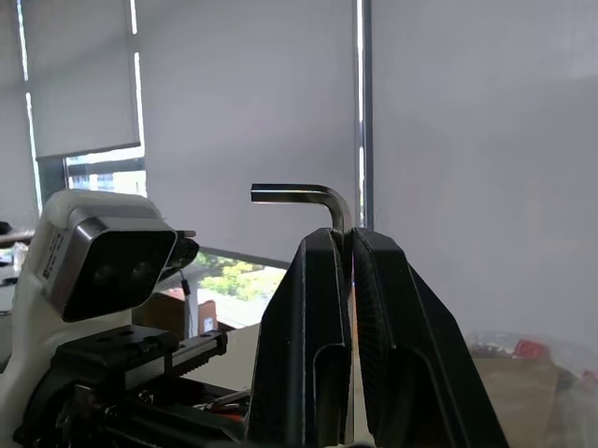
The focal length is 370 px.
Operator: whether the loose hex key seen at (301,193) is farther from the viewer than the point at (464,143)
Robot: Nope
